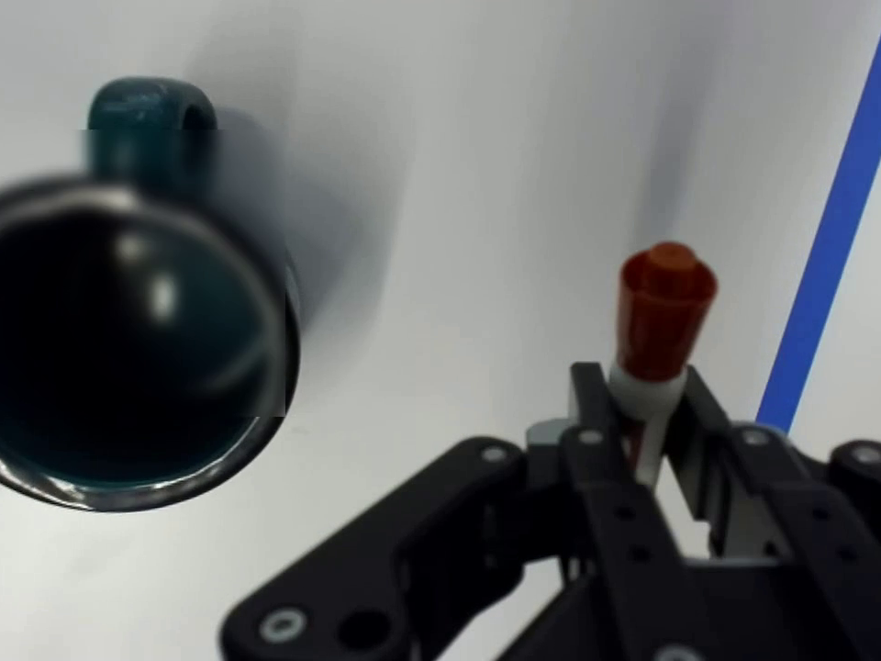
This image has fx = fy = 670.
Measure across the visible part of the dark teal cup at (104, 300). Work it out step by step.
Real span ≈ 10.6 cm
Opposite edges: (5, 188), (247, 462)
Span in pixels = √((247 − 5)² + (462 − 188)²) = 366 px
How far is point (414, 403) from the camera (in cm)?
32.7
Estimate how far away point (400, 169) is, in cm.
30.1
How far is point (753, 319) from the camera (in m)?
0.36
